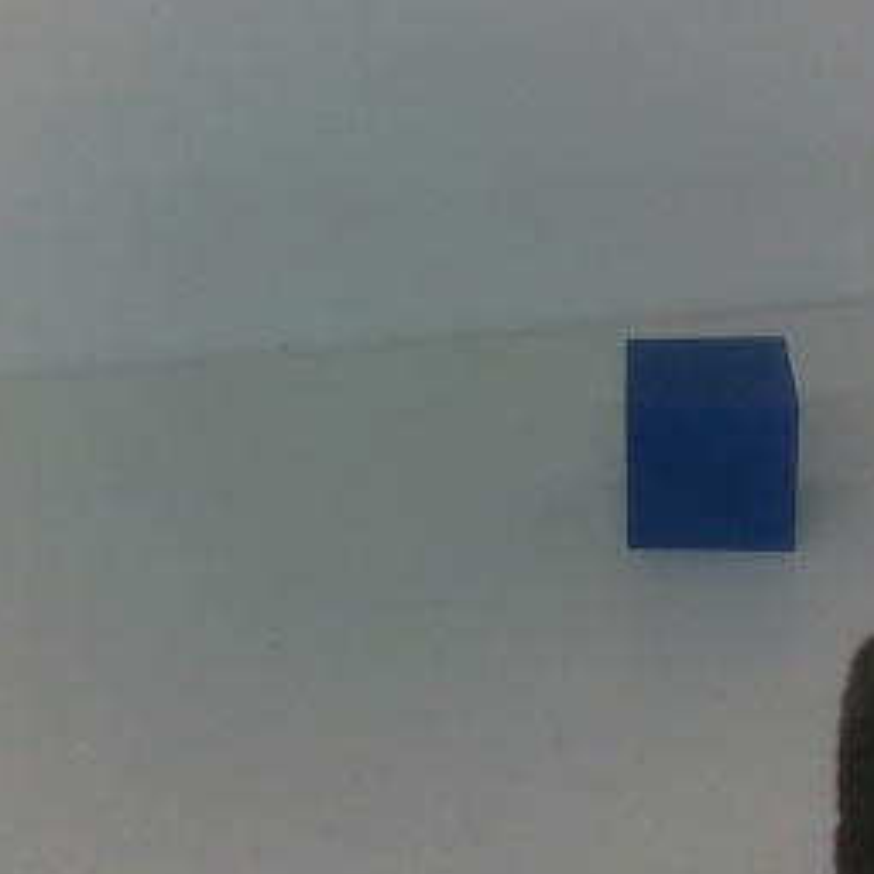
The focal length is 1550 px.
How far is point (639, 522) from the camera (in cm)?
49.2
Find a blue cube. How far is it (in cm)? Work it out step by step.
Location: (718, 440)
Edges: (714, 337), (714, 550)
Size in the image = 550 - 337 = 213 px
Actual size ~ 7.0 cm
Depth = focal length * actual size / size in the image = 1550 * 7.0 / 213 = 50.9 cm
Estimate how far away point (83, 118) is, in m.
0.625
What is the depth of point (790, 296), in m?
0.652
